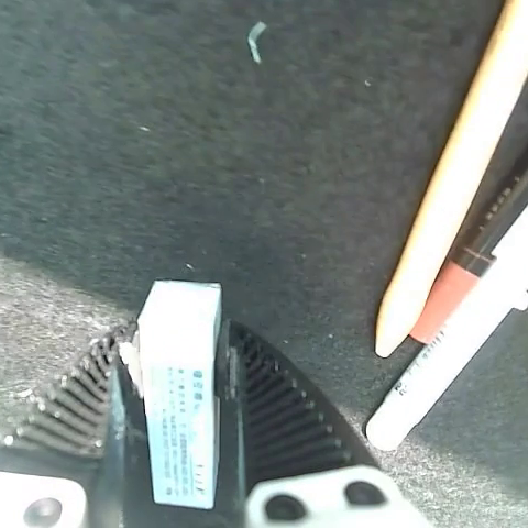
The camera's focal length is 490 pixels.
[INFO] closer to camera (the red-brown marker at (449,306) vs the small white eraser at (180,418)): the small white eraser
